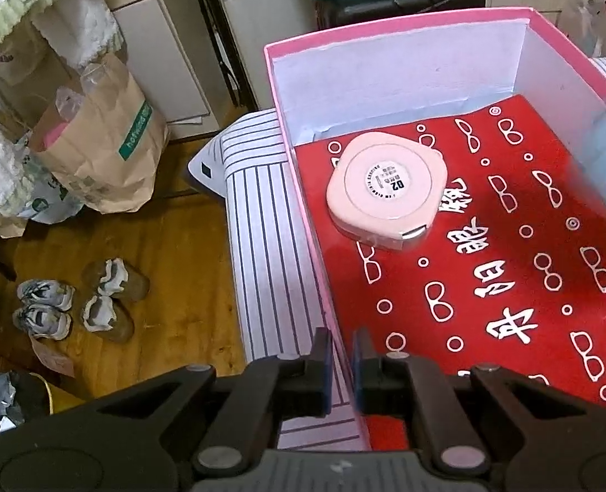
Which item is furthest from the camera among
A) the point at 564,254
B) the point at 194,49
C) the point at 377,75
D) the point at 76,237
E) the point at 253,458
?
the point at 76,237

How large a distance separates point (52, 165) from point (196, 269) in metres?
0.477

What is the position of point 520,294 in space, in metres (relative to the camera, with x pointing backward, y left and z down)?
(-0.229, -0.133, 0.030)

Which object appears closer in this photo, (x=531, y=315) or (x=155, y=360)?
(x=531, y=315)

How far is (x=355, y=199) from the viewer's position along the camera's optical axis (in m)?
0.258

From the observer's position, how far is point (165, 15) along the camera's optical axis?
95.5 centimetres

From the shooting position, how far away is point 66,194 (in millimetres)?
1013

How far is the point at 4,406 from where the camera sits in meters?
0.646

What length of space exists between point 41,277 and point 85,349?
0.362 metres

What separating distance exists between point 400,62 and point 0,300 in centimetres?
148.4

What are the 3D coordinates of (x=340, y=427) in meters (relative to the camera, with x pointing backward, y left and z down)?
(-0.213, -0.019, 0.101)

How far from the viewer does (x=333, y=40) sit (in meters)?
0.252

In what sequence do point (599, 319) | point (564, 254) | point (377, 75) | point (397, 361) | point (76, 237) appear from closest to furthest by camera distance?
point (397, 361) → point (599, 319) → point (564, 254) → point (377, 75) → point (76, 237)

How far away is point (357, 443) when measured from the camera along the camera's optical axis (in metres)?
0.203

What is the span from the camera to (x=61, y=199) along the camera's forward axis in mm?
1017

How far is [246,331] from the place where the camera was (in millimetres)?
267

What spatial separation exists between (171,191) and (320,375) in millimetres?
1219

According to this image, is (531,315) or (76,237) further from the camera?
(76,237)

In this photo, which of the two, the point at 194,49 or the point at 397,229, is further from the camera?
the point at 194,49

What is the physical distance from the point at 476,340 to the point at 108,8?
1.144 meters

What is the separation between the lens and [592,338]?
19.8cm

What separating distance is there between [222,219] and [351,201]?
3.107 feet

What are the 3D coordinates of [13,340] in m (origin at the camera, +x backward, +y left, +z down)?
(-1.073, 0.944, 0.302)
